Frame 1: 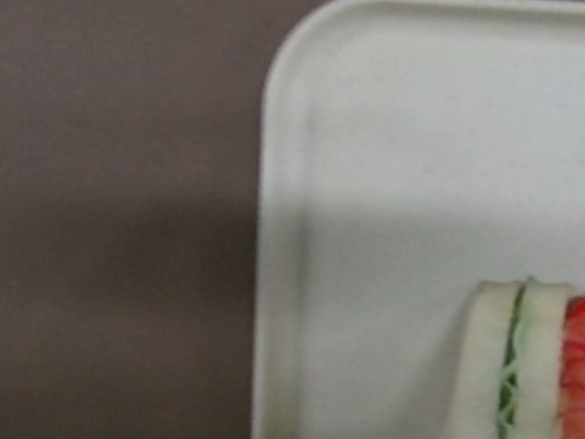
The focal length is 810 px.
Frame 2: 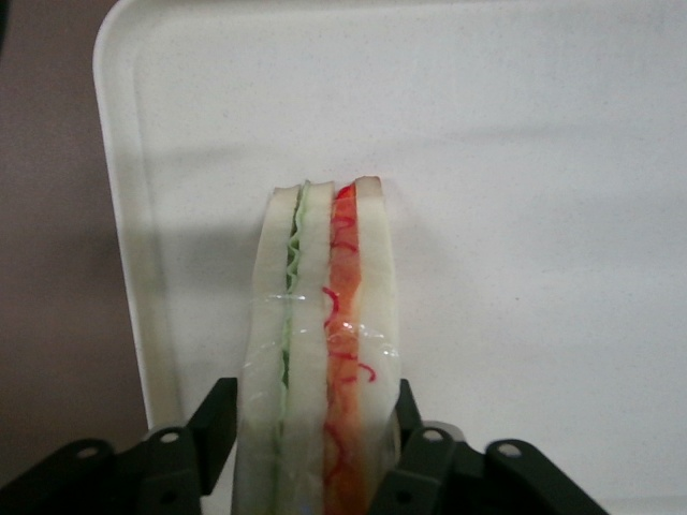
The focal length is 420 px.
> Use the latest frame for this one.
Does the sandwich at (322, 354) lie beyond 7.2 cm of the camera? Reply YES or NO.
YES
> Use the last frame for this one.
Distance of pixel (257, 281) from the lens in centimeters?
15.2 cm
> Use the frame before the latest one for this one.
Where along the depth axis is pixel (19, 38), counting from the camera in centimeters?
27.7 cm
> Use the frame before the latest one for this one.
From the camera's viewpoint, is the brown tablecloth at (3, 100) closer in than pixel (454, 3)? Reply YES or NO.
NO
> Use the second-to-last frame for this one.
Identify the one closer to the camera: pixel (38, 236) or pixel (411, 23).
pixel (411, 23)
